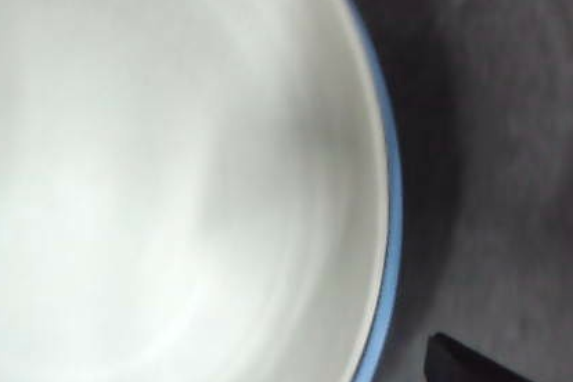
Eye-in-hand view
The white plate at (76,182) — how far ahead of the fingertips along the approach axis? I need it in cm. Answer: 7.8 centimeters.
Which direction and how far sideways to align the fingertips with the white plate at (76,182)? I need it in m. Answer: Left by 0.038 meters.
